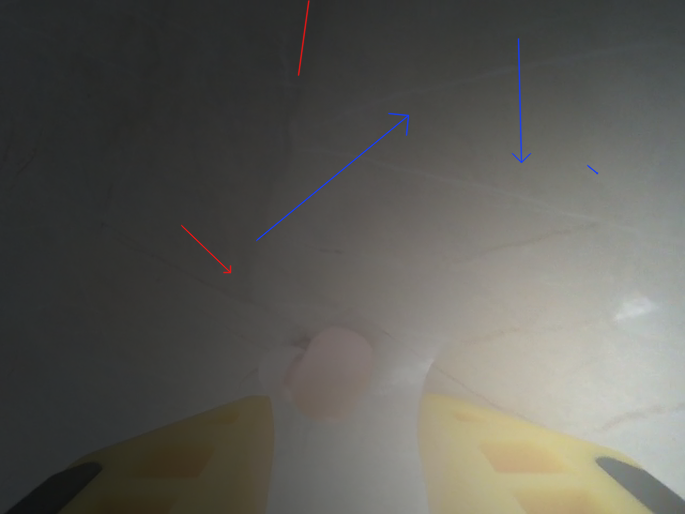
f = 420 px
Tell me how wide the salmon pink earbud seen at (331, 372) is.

2.3 cm

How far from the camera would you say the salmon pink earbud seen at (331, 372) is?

8.8 cm

